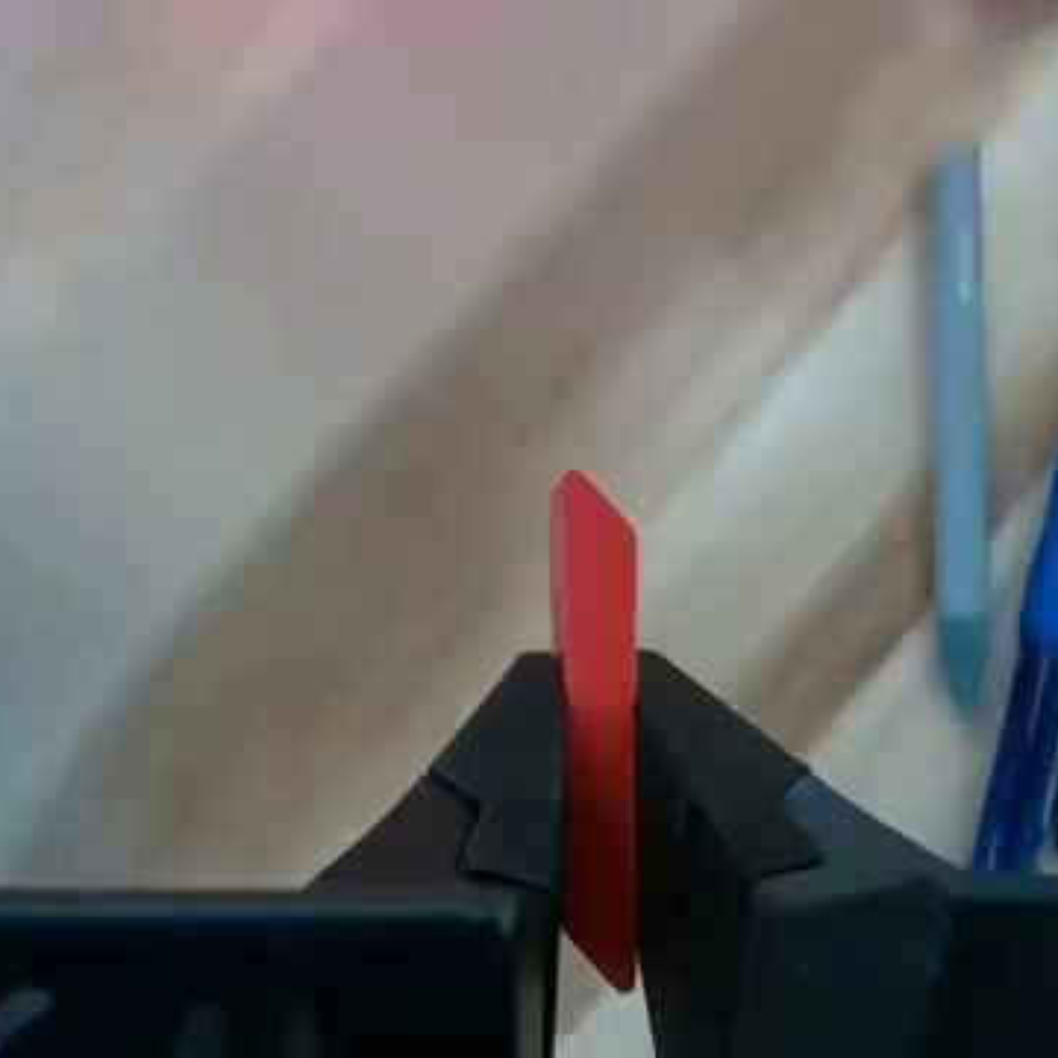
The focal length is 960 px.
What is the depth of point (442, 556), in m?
0.149
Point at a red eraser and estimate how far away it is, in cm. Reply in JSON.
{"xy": [609, 850], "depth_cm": 8.5}
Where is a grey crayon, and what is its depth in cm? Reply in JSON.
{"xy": [956, 327], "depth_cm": 15.3}
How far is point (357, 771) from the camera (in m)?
0.147
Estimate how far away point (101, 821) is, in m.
0.144
